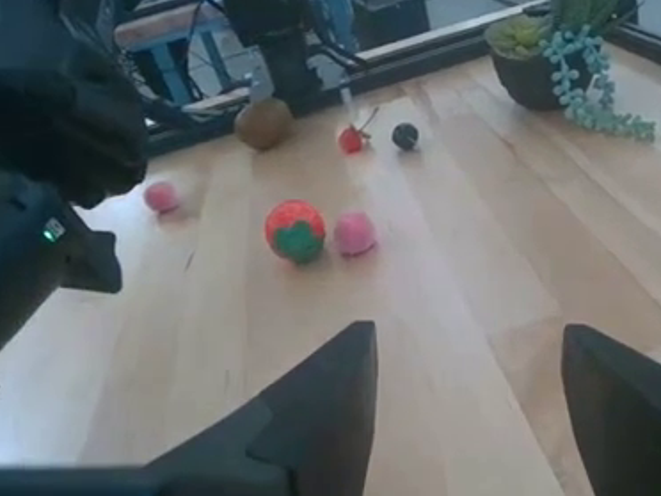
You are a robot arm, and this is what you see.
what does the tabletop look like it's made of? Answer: light wood
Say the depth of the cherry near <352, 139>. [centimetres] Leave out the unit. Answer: 56.2
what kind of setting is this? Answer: a robot workspace on a table
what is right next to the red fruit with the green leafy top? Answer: a small pink ball-shaped thing is right next to it.
